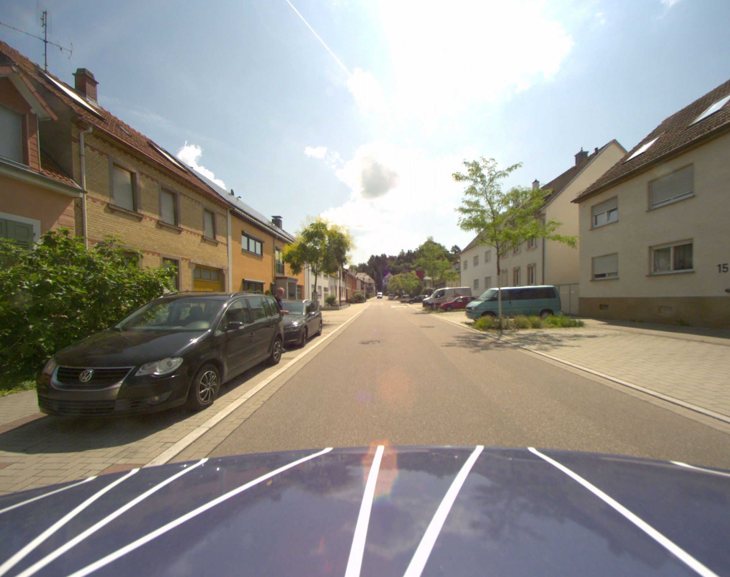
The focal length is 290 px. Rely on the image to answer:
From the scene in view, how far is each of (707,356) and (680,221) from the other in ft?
23.8

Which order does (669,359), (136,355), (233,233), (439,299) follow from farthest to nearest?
(439,299)
(233,233)
(669,359)
(136,355)

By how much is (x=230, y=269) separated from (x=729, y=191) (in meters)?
21.8

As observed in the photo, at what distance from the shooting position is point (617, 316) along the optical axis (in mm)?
13871

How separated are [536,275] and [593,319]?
677 centimetres

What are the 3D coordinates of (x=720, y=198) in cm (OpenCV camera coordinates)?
(1237, -311, 964)

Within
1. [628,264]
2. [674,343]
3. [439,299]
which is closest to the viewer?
[674,343]

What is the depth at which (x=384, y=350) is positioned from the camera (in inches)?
354

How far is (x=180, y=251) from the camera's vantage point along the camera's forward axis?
1356 centimetres

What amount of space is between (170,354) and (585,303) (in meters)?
19.4

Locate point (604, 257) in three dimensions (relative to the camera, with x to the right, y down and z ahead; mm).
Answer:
(12664, -1632, 14871)

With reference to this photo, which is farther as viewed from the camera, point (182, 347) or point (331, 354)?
point (331, 354)

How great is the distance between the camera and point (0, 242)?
7481 mm

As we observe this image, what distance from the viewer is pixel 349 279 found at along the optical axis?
68436mm

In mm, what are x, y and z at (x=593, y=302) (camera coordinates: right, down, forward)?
(12624, 769, 15455)

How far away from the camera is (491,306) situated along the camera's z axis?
14398 millimetres

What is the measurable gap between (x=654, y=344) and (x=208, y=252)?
18.6 m

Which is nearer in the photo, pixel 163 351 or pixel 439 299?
pixel 163 351

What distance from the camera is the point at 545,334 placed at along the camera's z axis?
11337 millimetres

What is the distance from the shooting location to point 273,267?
24.0m

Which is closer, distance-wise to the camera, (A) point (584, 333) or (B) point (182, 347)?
(B) point (182, 347)

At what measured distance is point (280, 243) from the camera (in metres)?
25.7

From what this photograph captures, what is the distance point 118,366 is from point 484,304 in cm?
1404
